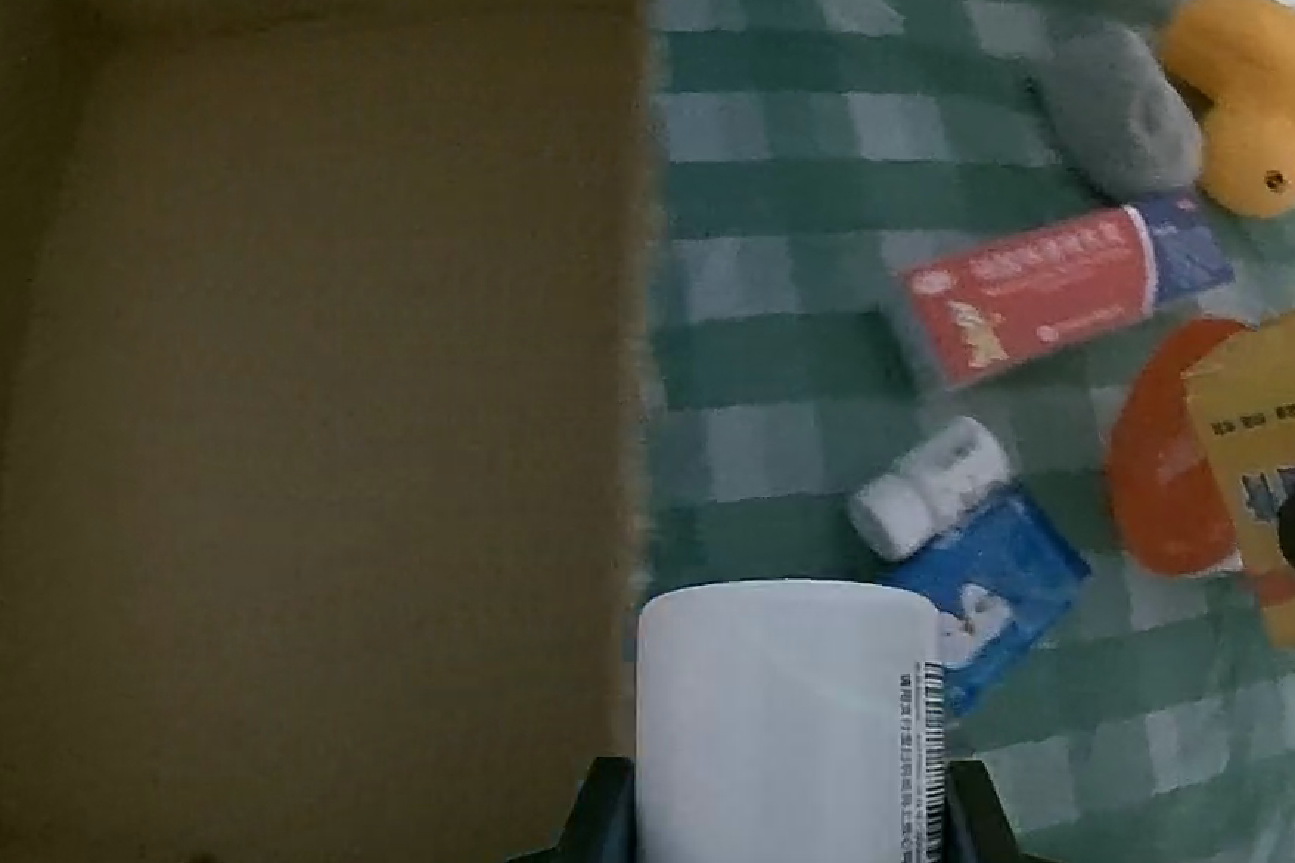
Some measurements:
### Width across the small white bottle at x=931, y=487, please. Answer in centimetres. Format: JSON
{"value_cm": 2.6}

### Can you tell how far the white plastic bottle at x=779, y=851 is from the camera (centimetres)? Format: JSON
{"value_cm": 9.6}

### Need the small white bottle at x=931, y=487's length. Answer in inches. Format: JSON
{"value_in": 2.0}

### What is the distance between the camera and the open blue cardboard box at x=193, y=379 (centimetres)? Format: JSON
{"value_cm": 23.3}

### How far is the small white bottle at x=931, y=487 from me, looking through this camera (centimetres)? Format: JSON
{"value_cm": 26.1}

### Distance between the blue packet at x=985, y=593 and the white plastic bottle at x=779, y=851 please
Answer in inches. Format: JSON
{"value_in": 7.3}

